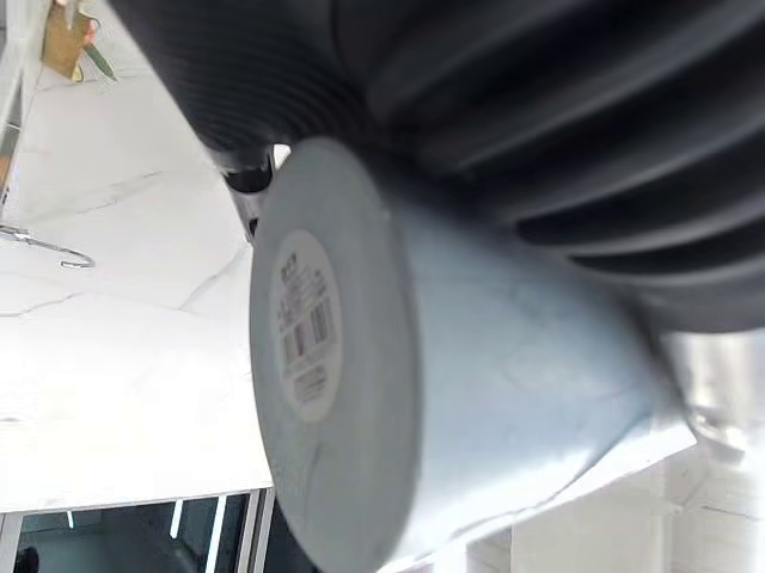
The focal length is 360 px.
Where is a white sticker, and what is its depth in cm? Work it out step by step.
Position in the image: (306, 325)
Opposite edges: (299, 230), (313, 422)
Span in pixels = sqrt((313 - 299)^2 + (422 - 230)^2) = 193 px
Real span: about 4.0 cm
Depth = focal length * real span / span in pixels = 360 * 4.0 / 193 = 7.5 cm
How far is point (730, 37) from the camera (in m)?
0.04
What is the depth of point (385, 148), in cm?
6.1
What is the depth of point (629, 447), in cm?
7.4
